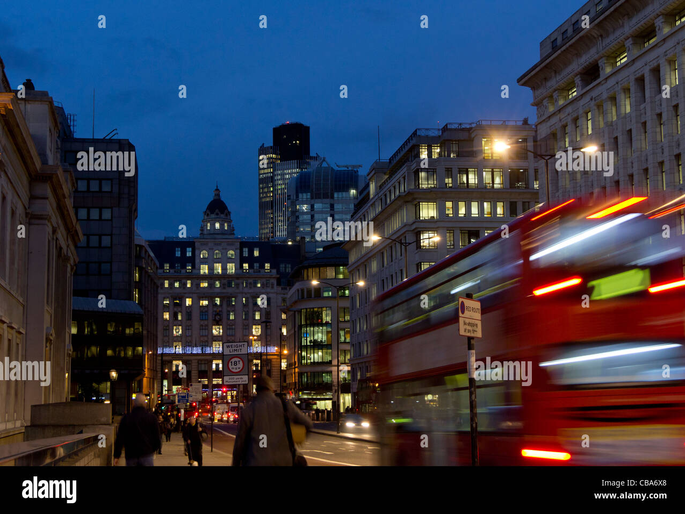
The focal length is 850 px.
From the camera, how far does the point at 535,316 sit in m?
11.8

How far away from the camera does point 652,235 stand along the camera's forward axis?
39.2 feet

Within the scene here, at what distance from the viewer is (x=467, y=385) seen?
1439cm

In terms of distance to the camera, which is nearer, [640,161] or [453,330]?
[453,330]

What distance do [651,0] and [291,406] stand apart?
2125 inches

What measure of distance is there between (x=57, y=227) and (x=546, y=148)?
136ft

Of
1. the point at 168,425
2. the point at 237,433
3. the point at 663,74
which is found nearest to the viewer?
the point at 237,433

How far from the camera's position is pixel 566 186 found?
6777 centimetres

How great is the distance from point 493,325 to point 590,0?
189 feet

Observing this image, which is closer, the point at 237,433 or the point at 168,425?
the point at 237,433

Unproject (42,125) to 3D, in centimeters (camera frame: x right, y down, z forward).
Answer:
(-1609, -708, 4551)

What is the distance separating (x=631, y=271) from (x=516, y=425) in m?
2.73

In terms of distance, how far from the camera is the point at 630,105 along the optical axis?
59.0 m

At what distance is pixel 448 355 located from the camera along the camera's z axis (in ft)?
50.5

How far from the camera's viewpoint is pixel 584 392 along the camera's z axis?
432 inches

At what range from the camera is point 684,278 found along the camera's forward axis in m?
11.5

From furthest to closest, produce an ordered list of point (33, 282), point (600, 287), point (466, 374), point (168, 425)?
point (168, 425) → point (33, 282) → point (466, 374) → point (600, 287)

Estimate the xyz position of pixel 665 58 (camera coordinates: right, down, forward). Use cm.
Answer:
(2054, -1257, 5374)

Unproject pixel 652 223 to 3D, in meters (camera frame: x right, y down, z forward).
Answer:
(4.43, -0.48, 12.08)

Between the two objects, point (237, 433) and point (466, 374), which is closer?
point (237, 433)

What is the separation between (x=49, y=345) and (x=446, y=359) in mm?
38608

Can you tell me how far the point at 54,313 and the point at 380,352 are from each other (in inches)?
1483

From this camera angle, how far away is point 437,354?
15996 millimetres
